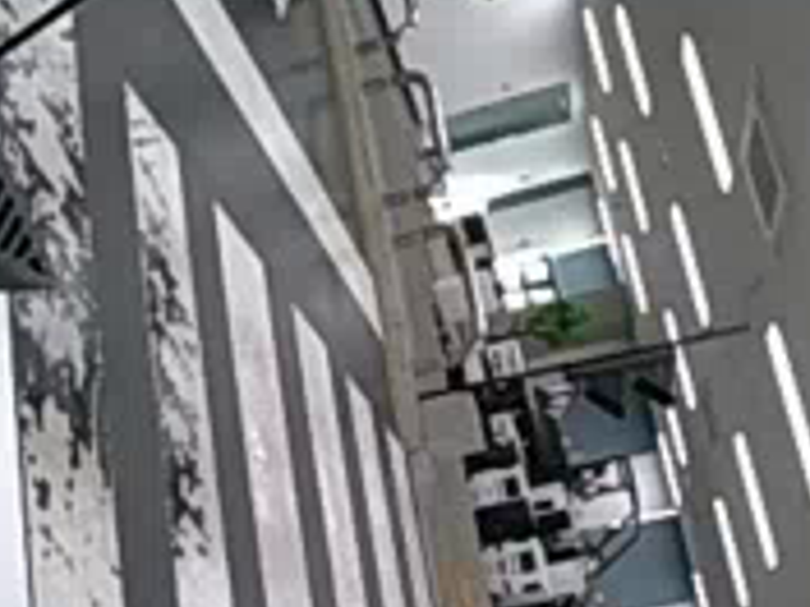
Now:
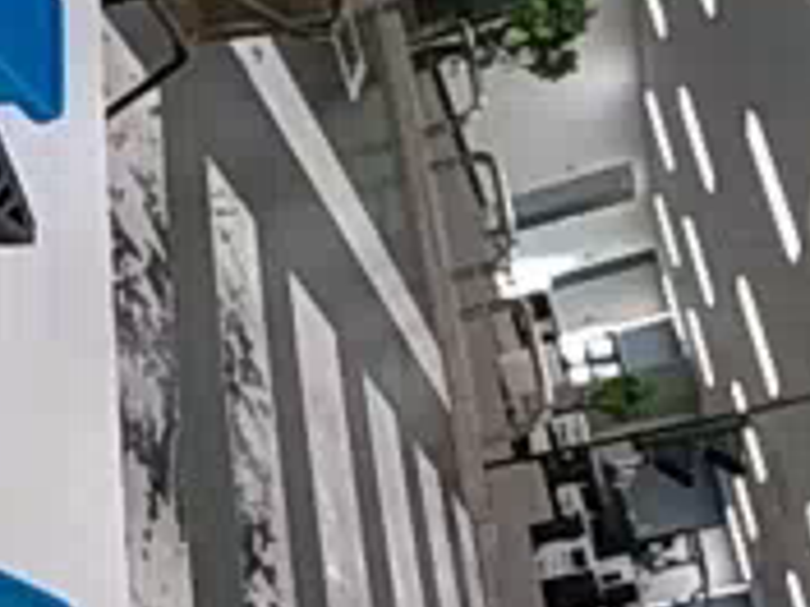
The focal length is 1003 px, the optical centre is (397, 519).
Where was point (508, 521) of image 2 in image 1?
[441, 451]
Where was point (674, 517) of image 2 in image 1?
[606, 443]
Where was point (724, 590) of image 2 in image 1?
[655, 516]
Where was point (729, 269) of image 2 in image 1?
[663, 195]
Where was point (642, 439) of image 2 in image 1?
[573, 370]
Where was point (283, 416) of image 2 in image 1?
[209, 353]
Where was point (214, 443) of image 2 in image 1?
[137, 386]
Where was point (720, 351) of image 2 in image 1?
[653, 278]
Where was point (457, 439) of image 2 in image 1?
[390, 367]
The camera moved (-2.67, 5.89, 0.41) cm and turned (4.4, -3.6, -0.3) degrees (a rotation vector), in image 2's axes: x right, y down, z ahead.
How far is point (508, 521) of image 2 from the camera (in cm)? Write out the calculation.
Same point in image 1: (441, 451)
Lens distortion: small
With the camera's turn undone = (441, 451) rotated by (-4.4, 3.6, 0.3) degrees = (504, 528)
Shift in y = 528 - 521 = 7 px, too small to triangulate
Depth ~ 785.1 cm
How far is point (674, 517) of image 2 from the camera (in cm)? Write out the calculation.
Same point in image 1: (606, 443)
Lens distortion: small
With the camera's turn undone = (606, 443) rotated by (-4.4, 3.6, 0.3) degrees = (672, 521)
Shift in y = 521 - 517 = 4 px, too small to triangulate
Depth ~ 853.1 cm
